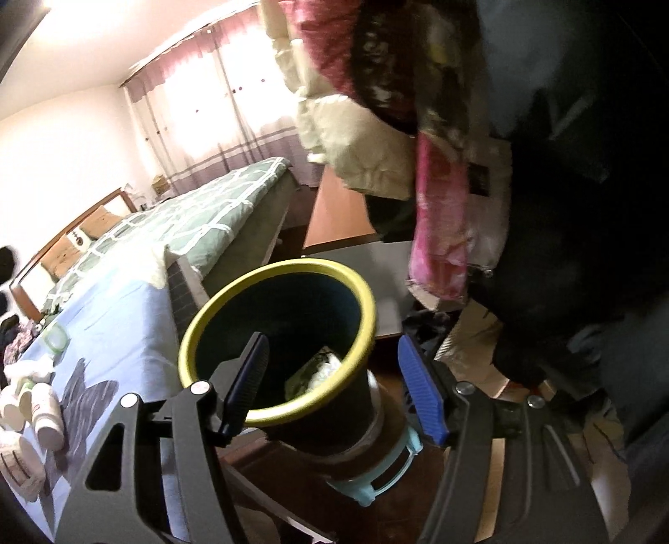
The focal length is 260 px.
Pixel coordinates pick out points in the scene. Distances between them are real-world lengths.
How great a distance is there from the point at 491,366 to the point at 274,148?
2.93 metres

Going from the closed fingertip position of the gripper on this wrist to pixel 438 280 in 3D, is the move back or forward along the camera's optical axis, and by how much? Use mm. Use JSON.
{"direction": "forward", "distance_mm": 90}

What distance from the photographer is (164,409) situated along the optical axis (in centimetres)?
6.3

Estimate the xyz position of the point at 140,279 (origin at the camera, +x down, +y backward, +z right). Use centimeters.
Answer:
(1.0, -33.9, -31.5)

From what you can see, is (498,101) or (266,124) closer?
(498,101)

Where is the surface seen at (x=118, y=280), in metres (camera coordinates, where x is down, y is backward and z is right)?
(0.013, -0.356, -0.398)

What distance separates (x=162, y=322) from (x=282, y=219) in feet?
5.06

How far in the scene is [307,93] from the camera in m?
0.24

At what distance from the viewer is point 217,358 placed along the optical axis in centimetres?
31.2

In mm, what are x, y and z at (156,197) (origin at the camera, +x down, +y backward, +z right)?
(-1065, -2898, -2480)

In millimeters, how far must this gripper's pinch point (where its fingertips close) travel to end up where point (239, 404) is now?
65

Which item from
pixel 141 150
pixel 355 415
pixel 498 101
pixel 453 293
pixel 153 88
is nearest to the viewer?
pixel 498 101

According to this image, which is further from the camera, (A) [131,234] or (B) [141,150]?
(B) [141,150]

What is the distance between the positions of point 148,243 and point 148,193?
7.655 feet

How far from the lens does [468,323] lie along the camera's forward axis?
0.948ft

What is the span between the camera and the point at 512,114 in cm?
8.4

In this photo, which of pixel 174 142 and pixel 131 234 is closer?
pixel 131 234

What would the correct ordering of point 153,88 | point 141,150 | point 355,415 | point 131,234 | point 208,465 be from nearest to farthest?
1. point 208,465
2. point 355,415
3. point 131,234
4. point 153,88
5. point 141,150

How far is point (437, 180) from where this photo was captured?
0.17 m

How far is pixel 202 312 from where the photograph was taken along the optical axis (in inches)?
12.30

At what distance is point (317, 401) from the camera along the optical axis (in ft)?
0.60

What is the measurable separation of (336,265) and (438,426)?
0.878 ft

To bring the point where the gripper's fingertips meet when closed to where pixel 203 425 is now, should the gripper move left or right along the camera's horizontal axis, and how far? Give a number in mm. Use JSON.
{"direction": "left", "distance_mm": 37}

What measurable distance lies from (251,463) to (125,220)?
268.8 cm

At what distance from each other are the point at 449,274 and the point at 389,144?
0.14 meters

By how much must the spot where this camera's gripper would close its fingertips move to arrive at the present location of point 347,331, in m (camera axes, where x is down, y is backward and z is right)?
(0.046, -0.231, 0.021)

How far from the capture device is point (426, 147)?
155 millimetres
